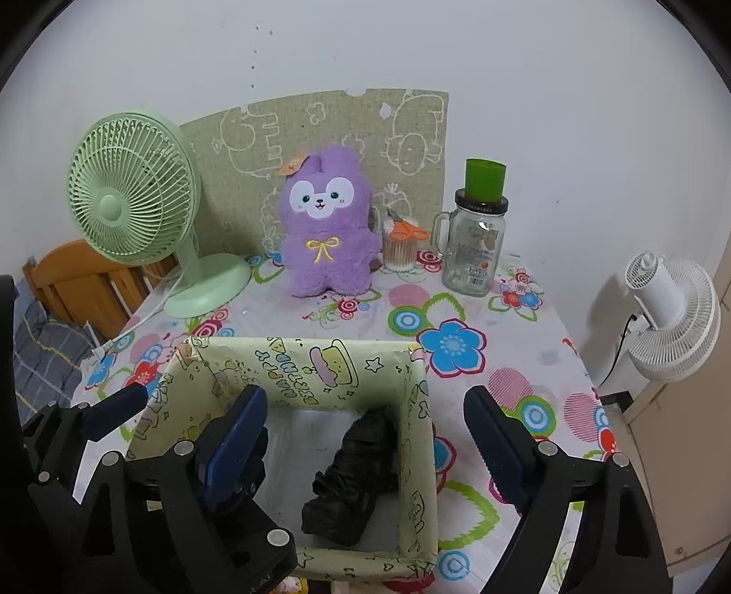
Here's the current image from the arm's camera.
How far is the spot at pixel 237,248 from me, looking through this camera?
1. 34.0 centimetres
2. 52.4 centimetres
2
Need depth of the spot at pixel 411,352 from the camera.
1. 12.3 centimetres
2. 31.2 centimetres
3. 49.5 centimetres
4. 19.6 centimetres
4
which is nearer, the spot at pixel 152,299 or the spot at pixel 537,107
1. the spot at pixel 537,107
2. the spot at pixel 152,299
1
